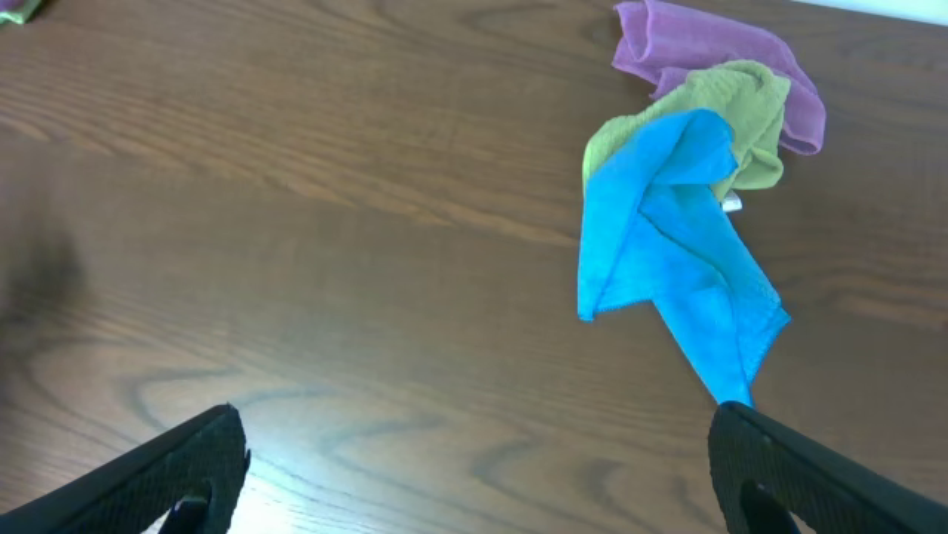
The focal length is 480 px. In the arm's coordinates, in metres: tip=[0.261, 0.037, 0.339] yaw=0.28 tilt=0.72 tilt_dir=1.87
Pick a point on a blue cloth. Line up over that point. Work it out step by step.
Blue cloth: at (674, 245)
Where the gripper would land: (478, 417)
Gap right in the picture ≈ 0.173 m
Gap up in the picture ≈ 0.147 m
Picture right, in the arm's axes = (cos(yaw), sin(yaw)) = (cos(0.28), sin(0.28)) = (0.961, 0.276)
Picture up, in the arm's axes = (-sin(yaw), cos(yaw)) = (-0.276, 0.961)
Move = gap right × picture right + gap up × picture up = 0.173 × (0.961, 0.276) + 0.147 × (-0.276, 0.961) = (0.126, 0.189) m
Goal = tip + move = (0.261, 0.037) + (0.126, 0.189) = (0.387, 0.226) m
Length of the move = √(0.126² + 0.189²) = 0.227 m
Lined up already (within 0.02 m)? 0.227 ≥ 0.02, so no
